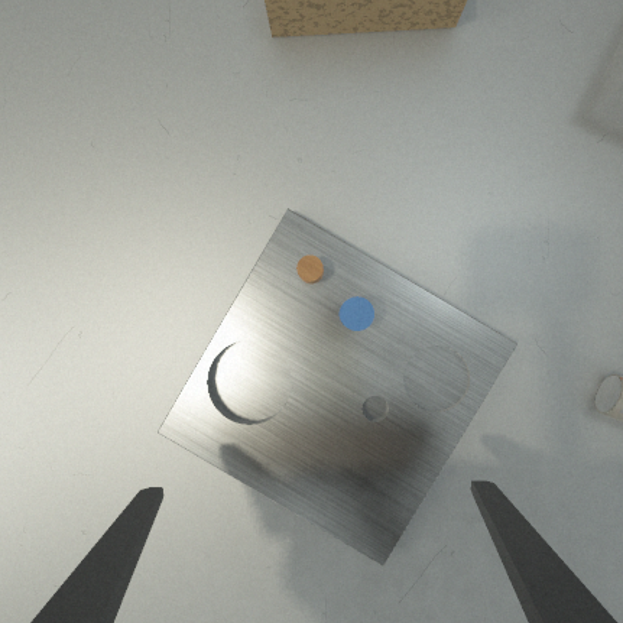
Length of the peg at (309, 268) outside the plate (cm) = 1.5
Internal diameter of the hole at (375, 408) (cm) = 1.1
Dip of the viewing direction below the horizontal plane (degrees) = 88
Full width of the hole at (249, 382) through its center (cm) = 3.6
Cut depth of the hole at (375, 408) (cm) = 0.7
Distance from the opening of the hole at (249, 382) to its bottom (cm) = 0.9
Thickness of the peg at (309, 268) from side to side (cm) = 1.1
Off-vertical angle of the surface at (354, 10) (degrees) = 0
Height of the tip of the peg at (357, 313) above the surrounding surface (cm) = 2.1
